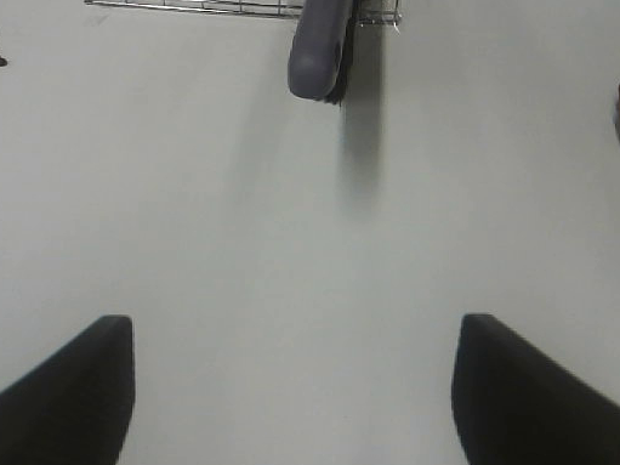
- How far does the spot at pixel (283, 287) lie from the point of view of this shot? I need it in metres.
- About 0.386 metres.
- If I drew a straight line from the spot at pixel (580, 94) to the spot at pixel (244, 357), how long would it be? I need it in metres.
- About 0.353 metres.
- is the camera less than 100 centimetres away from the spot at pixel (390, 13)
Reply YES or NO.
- YES.
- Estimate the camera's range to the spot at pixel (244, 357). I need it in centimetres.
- About 35.8 centimetres.
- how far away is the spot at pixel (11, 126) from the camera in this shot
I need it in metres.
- About 0.456 metres.
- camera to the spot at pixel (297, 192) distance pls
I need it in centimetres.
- About 43.1 centimetres.
